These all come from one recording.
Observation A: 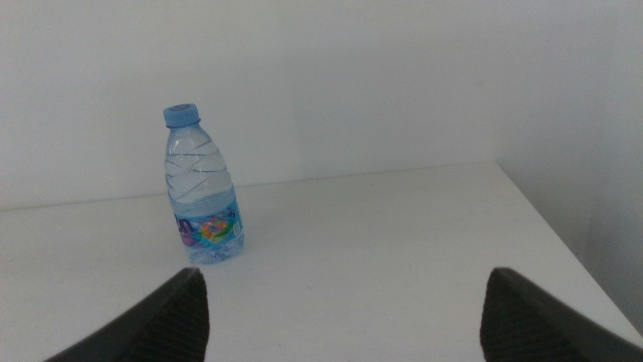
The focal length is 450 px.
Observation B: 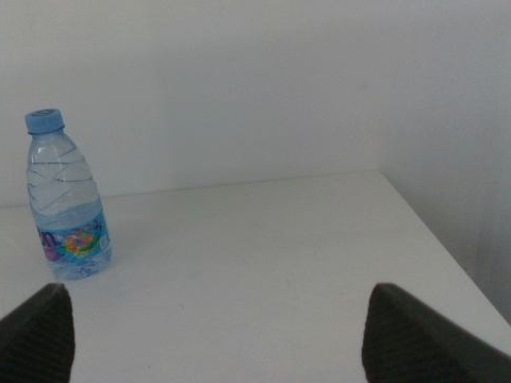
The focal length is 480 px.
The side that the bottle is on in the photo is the left.
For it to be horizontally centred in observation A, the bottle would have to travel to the right.
